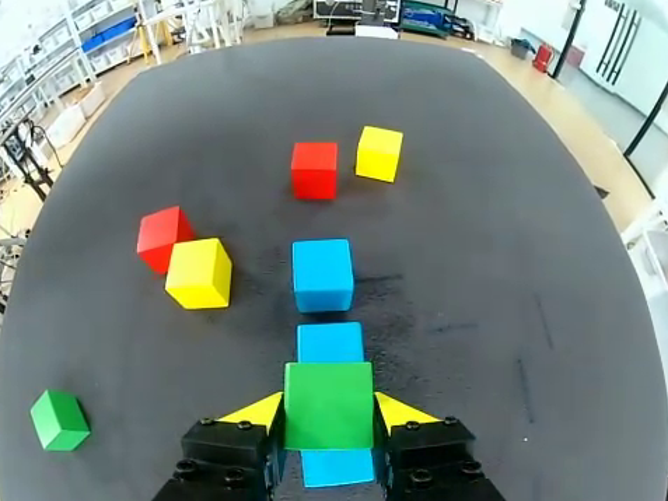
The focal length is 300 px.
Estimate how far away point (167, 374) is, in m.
0.151
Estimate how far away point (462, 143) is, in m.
0.249
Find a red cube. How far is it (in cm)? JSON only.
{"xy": [312, 167], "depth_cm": 18.3}
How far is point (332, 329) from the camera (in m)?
0.137
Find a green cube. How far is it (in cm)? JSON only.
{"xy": [328, 396], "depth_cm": 9.2}
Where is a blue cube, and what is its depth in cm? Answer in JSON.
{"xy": [322, 263], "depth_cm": 15.1}
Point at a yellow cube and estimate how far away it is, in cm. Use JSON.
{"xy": [378, 144], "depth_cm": 19.7}
